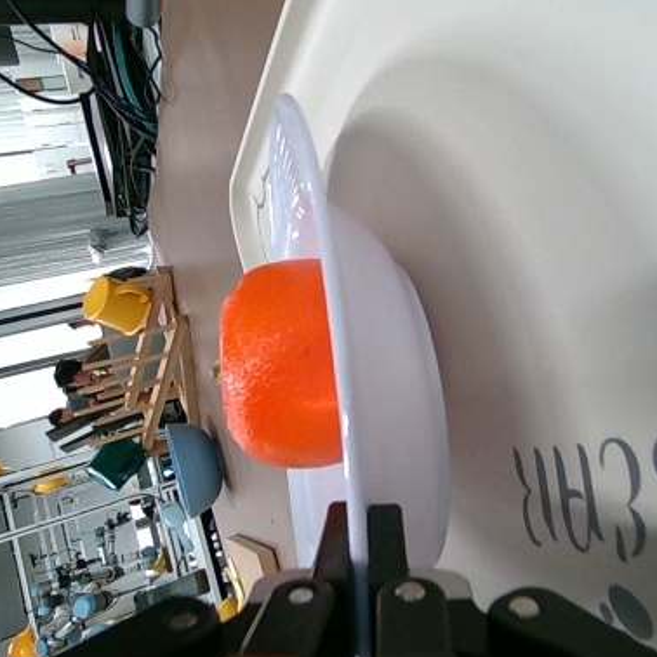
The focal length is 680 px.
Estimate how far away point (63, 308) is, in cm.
126.0
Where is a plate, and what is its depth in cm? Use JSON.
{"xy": [384, 360], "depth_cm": 16.4}
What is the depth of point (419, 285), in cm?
23.5
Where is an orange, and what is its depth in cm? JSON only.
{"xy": [277, 351], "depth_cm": 19.8}
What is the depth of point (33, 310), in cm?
124.0
